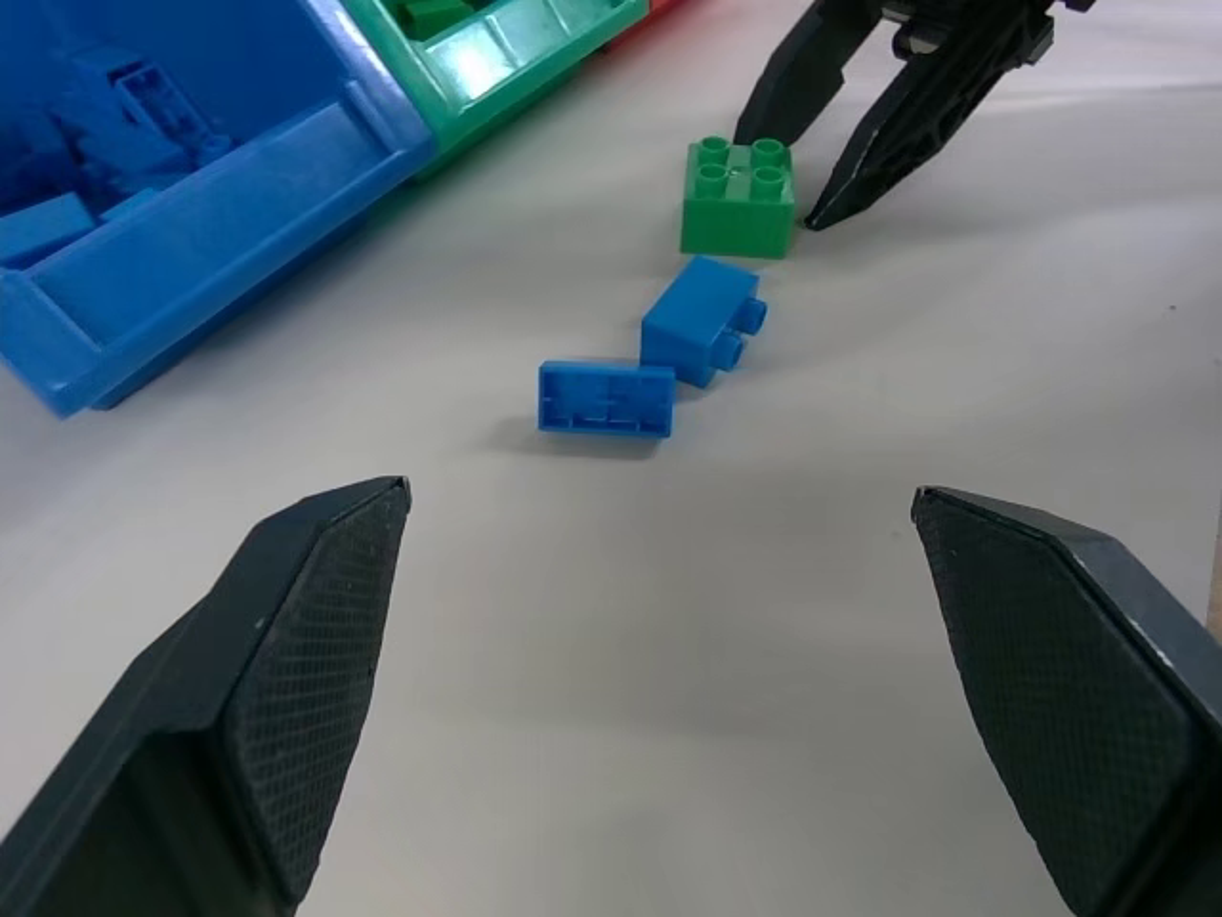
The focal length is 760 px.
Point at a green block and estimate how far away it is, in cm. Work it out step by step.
Position in the image: (739, 211)
Opposite edges: (687, 195), (794, 199)
Apparent size = √((794 − 687)² + (199 − 195)²) = 107 px
Actual size ≈ 3.1 cm
Depth = focal length × actual size ÷ apparent size = 760 × 3.1 ÷ 107 = 22.0 cm
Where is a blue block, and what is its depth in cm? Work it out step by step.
Position in the image: (701, 316)
Opposite edges: (663, 296), (743, 348)
Apparent size = √((743 − 663)² + (348 − 296)²) = 95 px
Actual size ≈ 2.4 cm
Depth = focal length × actual size ÷ apparent size = 760 × 2.4 ÷ 95 = 19.2 cm
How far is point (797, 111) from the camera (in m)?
0.254
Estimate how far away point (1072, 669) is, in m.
0.069
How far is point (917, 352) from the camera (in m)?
0.193
